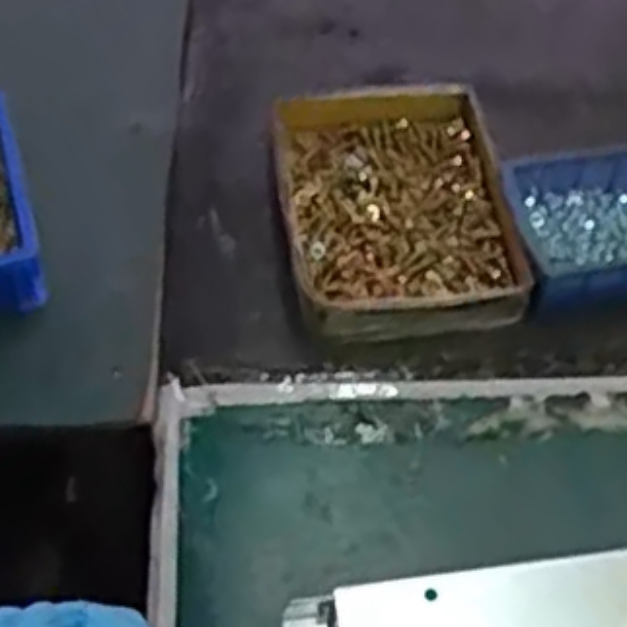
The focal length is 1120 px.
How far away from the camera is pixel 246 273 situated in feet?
2.339

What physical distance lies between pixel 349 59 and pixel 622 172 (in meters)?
0.230

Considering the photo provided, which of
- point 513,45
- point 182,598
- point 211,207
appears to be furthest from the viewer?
point 513,45

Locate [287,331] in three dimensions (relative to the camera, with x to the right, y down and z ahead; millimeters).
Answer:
(-15, 10, 679)

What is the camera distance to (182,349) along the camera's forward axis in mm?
684

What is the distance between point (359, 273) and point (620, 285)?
0.161 meters

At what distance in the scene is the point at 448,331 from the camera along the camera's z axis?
2.230 ft

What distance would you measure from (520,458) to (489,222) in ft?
0.531

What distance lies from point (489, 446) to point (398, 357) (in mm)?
77

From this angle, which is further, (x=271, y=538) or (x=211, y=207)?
(x=211, y=207)

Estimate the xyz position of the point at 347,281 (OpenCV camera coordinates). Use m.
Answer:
(0.021, -0.020, 0.691)

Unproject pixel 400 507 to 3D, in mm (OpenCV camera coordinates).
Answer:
(48, 105, 626)

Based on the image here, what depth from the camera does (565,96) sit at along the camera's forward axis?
2.705 ft

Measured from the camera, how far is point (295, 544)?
2.010 ft

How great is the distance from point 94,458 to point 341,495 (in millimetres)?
201

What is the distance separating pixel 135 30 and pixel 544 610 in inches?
26.96

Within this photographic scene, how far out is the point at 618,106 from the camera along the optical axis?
82.0 centimetres

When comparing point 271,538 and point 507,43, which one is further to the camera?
point 507,43

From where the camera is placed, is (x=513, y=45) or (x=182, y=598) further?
(x=513, y=45)

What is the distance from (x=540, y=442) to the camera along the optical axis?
2.137 feet

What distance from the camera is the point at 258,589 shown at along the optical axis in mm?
599

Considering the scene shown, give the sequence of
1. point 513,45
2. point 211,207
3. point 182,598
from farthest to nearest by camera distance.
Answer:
point 513,45, point 211,207, point 182,598

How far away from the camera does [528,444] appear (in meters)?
0.651
